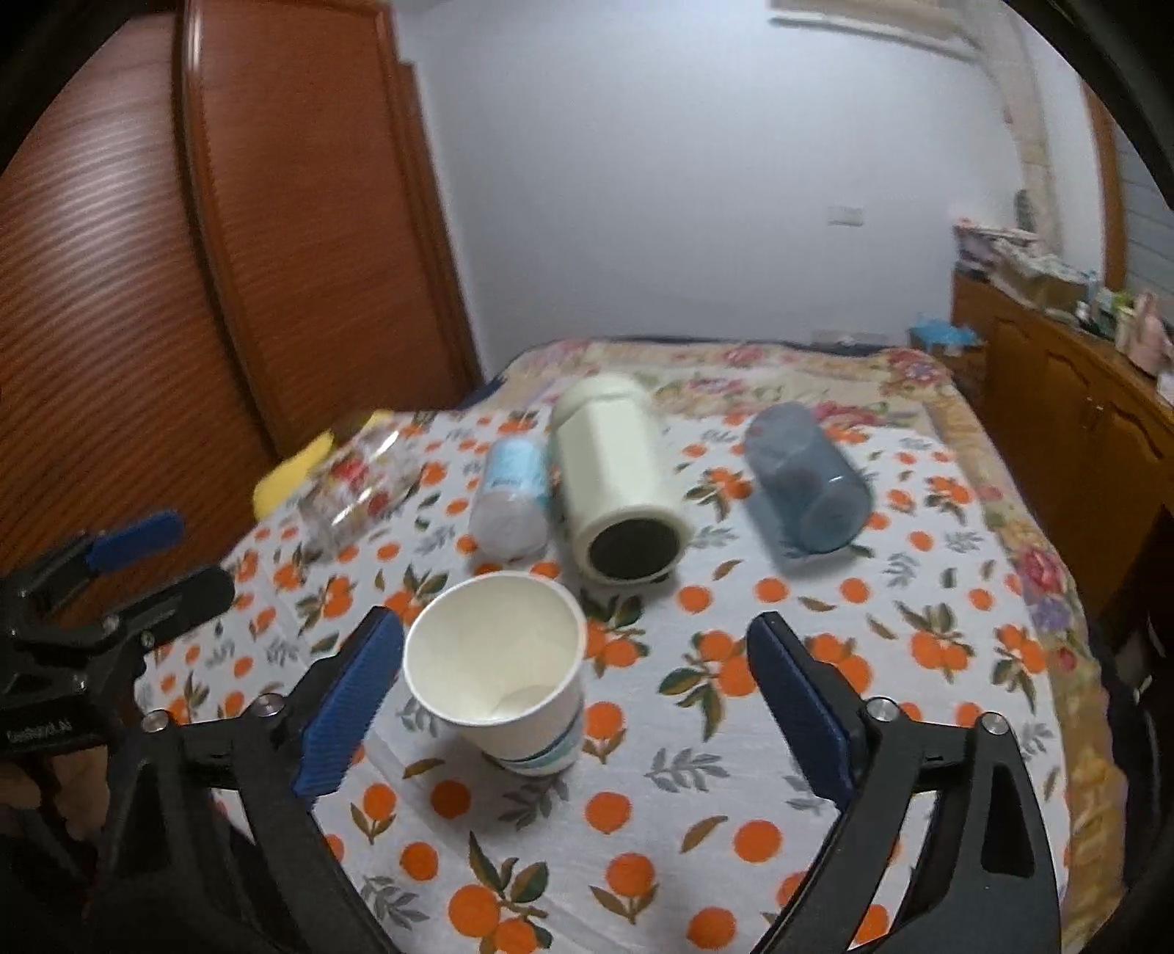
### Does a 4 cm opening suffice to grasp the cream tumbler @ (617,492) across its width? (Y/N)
N

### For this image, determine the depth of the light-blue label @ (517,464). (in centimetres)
about 32 cm

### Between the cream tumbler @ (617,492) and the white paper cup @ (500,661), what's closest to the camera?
the white paper cup

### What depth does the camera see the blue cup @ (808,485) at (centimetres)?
about 25 cm

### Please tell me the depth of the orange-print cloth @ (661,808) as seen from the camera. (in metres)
about 0.16 m

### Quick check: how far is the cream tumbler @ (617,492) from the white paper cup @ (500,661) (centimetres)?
about 11 cm

